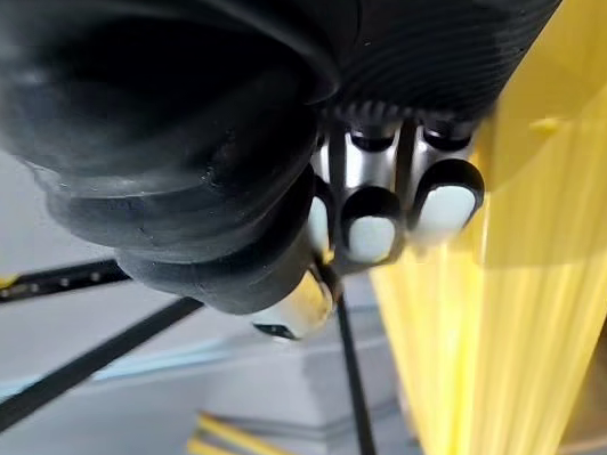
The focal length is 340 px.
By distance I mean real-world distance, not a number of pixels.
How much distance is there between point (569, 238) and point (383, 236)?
0.068 meters

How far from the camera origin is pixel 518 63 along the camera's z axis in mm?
77

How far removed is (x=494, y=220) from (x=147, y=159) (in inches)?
4.00

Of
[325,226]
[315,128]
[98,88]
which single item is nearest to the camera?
[98,88]

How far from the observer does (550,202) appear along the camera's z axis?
0.109 metres

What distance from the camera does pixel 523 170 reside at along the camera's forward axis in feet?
0.341

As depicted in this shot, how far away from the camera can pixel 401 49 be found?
7.2 cm

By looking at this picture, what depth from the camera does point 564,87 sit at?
0.093 m

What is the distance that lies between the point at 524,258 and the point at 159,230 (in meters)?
0.111

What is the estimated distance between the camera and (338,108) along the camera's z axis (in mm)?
86

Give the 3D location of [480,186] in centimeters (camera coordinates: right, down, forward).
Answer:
(4.7, -1.1, 9.1)

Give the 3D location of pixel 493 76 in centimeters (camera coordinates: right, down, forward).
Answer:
(4.3, -3.4, 8.0)

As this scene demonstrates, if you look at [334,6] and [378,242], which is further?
[378,242]

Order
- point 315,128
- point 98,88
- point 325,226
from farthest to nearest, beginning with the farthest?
point 325,226 > point 315,128 > point 98,88

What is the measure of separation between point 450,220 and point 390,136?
0.031 m

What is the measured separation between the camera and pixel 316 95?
0.225 feet

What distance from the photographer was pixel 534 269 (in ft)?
0.374

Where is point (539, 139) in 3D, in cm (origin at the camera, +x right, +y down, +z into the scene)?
(6.9, -2.5, 10.1)

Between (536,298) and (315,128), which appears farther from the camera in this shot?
(536,298)

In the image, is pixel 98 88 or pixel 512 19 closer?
pixel 98 88

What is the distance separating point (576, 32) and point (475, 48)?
3.7 centimetres

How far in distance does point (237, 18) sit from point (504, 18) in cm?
5.5

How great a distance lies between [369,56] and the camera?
0.072 m
